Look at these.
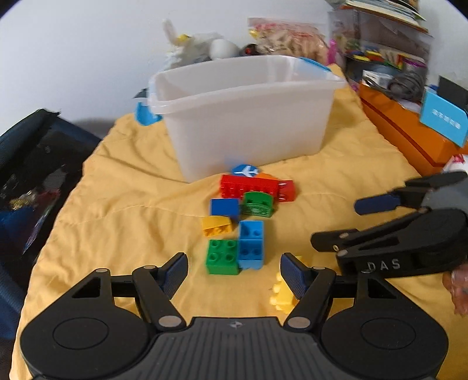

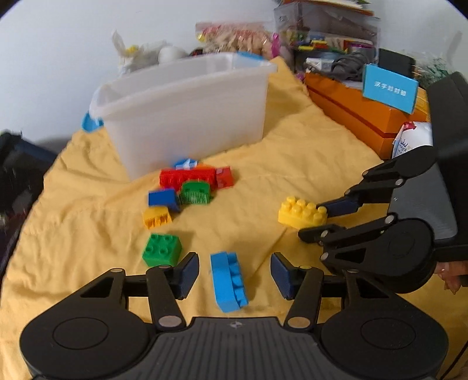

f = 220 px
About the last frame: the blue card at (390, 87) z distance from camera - 24cm
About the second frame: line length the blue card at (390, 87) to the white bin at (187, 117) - 32cm
